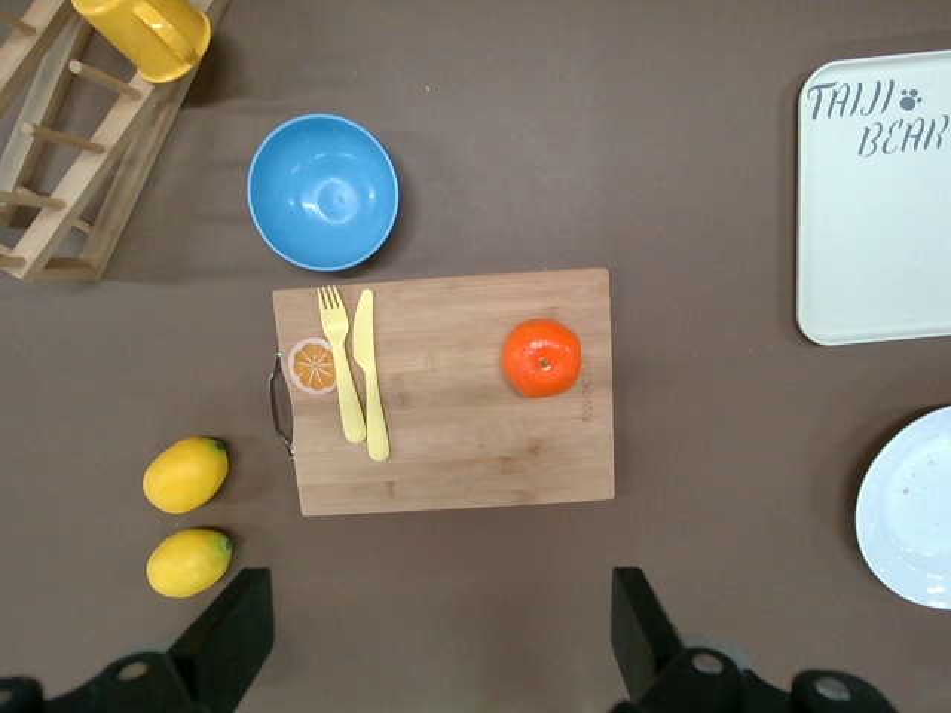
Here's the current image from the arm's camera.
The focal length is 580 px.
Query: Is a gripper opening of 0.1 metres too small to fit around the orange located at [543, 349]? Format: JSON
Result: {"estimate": false}
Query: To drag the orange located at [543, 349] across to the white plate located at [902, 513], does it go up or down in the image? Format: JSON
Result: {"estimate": "down"}
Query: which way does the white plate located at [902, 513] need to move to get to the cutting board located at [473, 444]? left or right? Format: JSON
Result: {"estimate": "left"}
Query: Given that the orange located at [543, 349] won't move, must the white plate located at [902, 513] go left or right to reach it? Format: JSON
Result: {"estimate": "left"}
